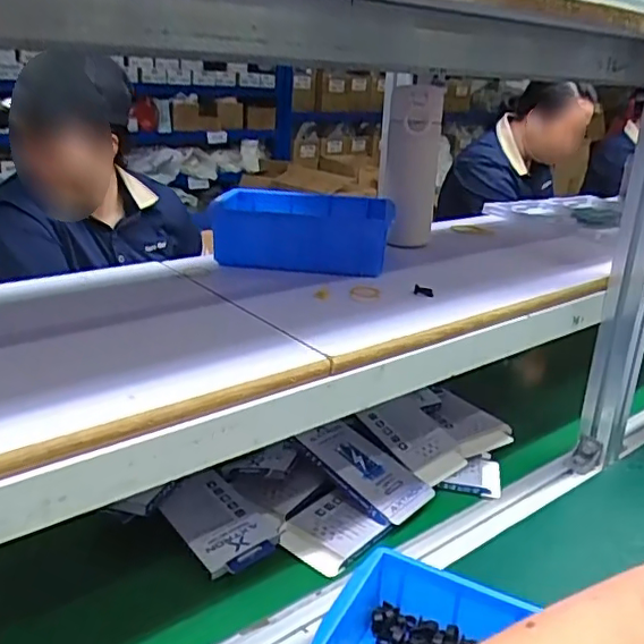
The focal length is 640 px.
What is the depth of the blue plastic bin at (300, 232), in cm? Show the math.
Opposite edges: (210, 225), (387, 239)
Actual size ≈ 20.2 cm
Size in pixels = √((387 − 210)² + (239 − 225)²) = 178 px
Depth = focal length × actual size / size in pixels = 640 × 20.2 / 178 = 72.6 cm
